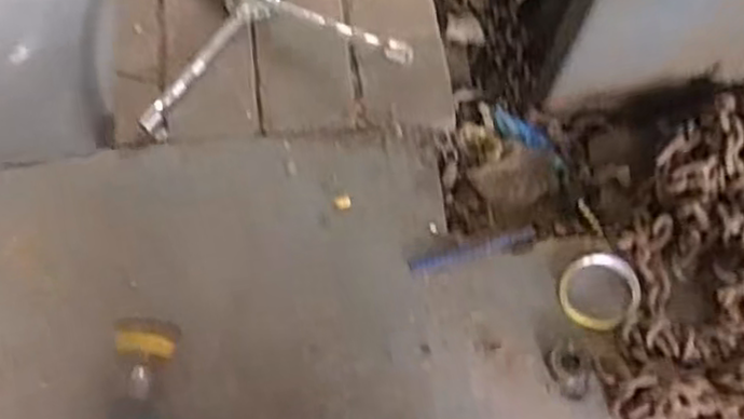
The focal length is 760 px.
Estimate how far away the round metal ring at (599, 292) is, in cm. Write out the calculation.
Edge pixels: (556, 292), (641, 292)
Actual size ≈ 9.3 cm
Size in pixels = 641 − 556 = 85 px
Distance from the camera = focal length × actual size / size in pixels = 760 × 9.3 / 85 = 83.2 cm
